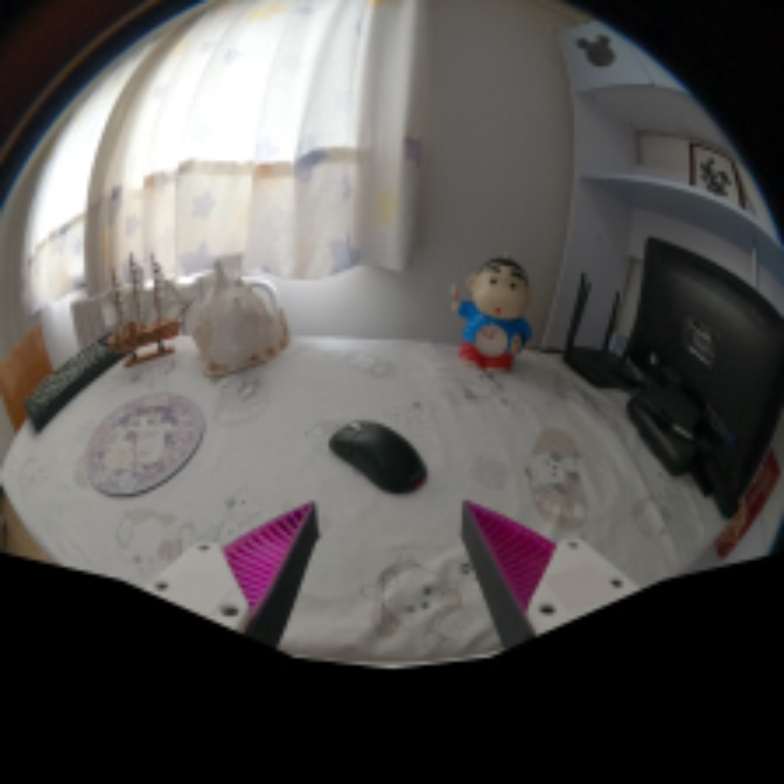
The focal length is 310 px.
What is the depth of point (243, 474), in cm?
31.6
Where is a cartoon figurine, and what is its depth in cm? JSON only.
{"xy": [491, 323], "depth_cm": 54.3}
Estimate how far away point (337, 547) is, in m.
0.259
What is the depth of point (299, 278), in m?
0.701
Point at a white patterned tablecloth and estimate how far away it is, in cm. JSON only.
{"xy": [355, 547], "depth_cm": 26.2}
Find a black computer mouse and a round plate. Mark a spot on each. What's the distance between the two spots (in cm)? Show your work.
Black computer mouse: at (376, 453), depth ≈ 33.9 cm
Round plate: at (145, 442), depth ≈ 31.4 cm
Offset in the image plane ≈ 32.5 cm
Depth offset = 33.9 - 31.4 = 2.5 cm
Distance = sqrt(offset in the image plane^2 + depth offset^2) = sqrt(32.5^2 + 2.5^2) = 32.6 cm
